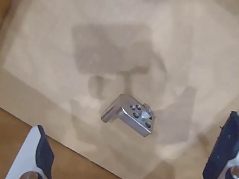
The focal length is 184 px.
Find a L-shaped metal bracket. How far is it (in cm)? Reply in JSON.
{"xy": [130, 115], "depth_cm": 16.4}
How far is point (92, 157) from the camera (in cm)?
21.2
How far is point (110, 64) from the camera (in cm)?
16.5
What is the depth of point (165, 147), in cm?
20.6
